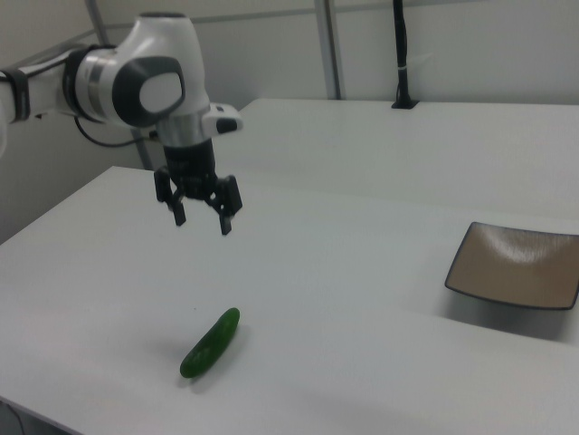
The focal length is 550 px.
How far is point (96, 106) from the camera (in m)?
0.710
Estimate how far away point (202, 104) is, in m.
0.800
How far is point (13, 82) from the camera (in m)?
0.671
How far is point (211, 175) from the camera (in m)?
0.861
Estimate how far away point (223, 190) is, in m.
0.856
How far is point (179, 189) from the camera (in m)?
0.886
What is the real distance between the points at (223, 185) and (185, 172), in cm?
6.1
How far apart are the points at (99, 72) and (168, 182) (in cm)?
26.3
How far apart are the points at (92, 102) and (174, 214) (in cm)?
27.1
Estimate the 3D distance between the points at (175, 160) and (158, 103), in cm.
13.2
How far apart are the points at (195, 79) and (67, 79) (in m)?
0.169
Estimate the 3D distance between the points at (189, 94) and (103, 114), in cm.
12.5
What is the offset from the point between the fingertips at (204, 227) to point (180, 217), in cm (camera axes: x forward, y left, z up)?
0.8, 4.2, 1.7
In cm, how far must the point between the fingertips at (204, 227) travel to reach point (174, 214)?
5.6
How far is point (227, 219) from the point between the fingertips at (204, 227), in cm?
6.4
